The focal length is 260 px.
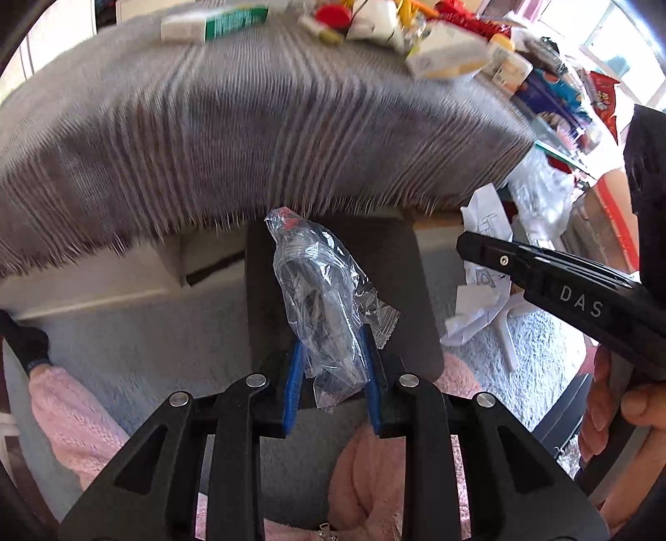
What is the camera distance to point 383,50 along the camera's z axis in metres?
0.186

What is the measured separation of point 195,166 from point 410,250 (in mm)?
232

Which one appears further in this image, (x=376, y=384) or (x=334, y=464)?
(x=334, y=464)

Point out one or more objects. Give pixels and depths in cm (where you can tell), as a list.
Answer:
- plaid-covered table (250,125): 13.5 cm
- crumpled clear plastic bag (325,300)

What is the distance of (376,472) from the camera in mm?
272

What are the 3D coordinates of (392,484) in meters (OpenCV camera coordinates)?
(0.076, 0.282, 0.238)

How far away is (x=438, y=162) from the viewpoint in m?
0.227

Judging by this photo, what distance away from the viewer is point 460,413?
0.209 ft

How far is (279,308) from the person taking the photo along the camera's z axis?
220 mm

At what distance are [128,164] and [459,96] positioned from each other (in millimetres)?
273

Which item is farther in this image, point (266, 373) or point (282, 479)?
point (282, 479)

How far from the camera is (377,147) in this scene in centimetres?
18.9

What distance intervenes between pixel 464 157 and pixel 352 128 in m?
0.138

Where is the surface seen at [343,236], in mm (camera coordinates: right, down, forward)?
(10, -32, 265)

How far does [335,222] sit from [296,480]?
0.423 metres

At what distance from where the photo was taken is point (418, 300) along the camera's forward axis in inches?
10.16

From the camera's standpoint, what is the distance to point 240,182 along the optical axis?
18.1 centimetres

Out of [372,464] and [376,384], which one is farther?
[372,464]
